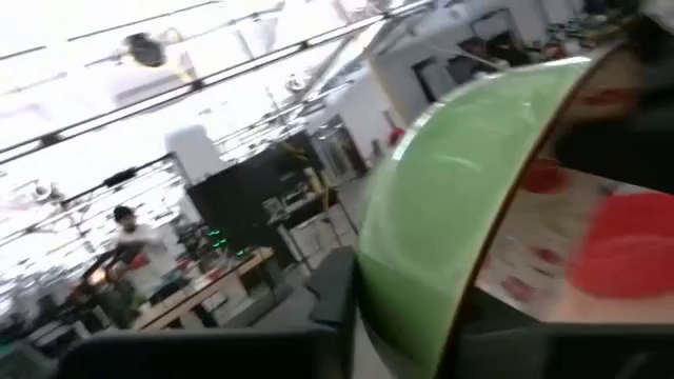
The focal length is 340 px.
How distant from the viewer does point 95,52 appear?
127.12 inches

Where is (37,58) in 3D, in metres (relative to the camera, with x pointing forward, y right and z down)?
(3.022, -2.708, -1.206)

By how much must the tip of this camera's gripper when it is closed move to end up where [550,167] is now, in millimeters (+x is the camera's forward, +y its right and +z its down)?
(20, 70, -29)

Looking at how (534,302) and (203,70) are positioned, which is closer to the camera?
(534,302)

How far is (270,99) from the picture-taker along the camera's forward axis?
12.667ft

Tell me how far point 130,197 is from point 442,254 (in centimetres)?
397.2

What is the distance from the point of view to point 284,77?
12.864 ft

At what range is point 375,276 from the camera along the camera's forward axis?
0.268ft

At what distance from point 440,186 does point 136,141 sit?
4.022 m

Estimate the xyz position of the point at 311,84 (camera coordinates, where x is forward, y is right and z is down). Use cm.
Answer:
(401.0, -33.8, -127.6)

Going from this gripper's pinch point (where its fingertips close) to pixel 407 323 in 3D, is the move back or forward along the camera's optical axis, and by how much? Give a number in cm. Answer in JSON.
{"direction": "back", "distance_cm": 3.7}

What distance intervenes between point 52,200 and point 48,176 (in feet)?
0.772

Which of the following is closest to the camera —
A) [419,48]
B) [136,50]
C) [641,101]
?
[641,101]

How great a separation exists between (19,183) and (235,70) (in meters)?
2.329

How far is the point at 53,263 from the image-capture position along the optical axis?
321.5 centimetres

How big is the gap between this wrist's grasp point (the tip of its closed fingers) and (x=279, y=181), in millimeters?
2699

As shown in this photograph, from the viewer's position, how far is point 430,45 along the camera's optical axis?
421.5cm

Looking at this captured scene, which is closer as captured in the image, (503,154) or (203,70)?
(503,154)

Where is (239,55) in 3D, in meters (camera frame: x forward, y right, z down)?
(3.779, -1.117, -1.536)

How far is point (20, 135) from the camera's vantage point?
3134mm

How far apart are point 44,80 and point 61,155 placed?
27.39 inches

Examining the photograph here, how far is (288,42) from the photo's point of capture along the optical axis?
12.913ft

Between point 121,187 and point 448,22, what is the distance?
4184mm

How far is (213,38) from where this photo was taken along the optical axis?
12.109ft

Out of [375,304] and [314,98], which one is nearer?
[375,304]

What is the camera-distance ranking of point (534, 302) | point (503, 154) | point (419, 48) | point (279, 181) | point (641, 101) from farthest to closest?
point (419, 48) → point (279, 181) → point (534, 302) → point (641, 101) → point (503, 154)

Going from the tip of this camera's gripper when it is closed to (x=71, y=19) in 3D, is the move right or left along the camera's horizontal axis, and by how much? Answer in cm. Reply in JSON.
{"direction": "left", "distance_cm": 236.4}
